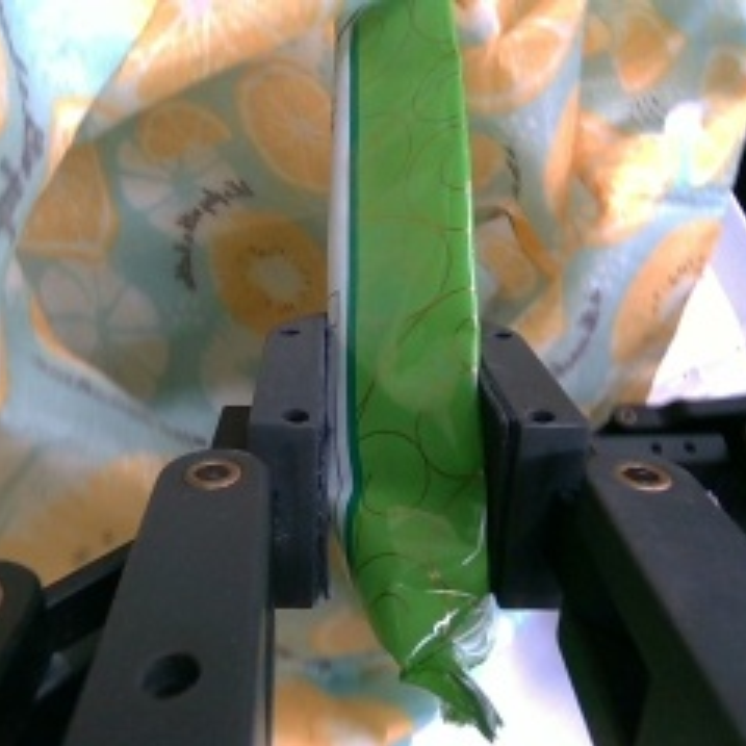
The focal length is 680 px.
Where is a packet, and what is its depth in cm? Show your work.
Position in the image: (407, 360)
Edge pixels: (331, 373), (478, 365)
Size in pixels = sqrt((478 - 331)^2 + (373 - 365)^2) = 147 px
Physical size ≈ 2.0 cm
Distance = focal length * physical size / size in pixels = 680 * 2.0 / 147 = 9.3 cm
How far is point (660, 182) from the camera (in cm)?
20.4
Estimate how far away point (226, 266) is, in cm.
20.0
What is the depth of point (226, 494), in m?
0.07
